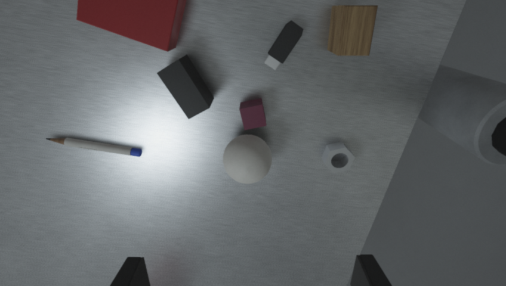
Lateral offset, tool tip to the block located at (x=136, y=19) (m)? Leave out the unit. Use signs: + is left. 0.103
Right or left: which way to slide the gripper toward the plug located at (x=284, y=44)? right
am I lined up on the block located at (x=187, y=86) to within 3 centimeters no
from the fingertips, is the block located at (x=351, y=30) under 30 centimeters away yes
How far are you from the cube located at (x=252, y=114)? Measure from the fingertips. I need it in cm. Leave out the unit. 21.1
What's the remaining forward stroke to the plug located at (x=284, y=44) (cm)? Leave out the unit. 22.6
